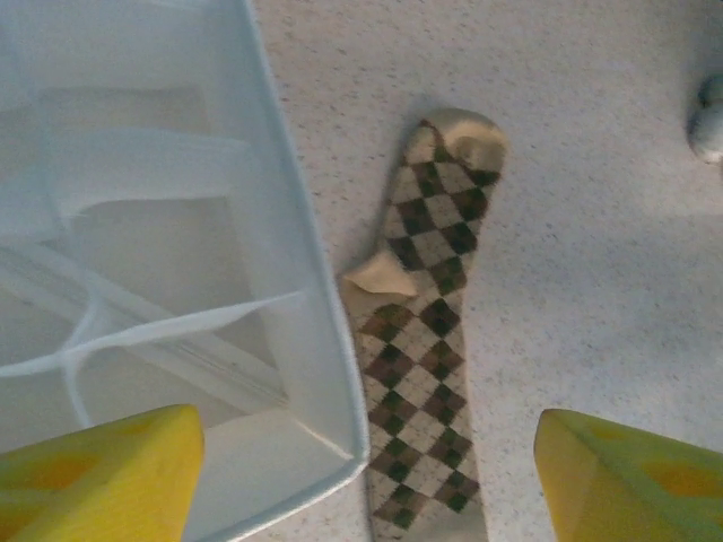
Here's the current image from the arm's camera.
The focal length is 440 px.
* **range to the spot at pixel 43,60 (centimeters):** 22.9
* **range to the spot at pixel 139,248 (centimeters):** 23.4
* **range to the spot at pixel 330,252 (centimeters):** 28.0
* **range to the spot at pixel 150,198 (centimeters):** 24.1
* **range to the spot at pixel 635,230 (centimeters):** 41.3
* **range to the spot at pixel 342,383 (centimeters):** 16.2
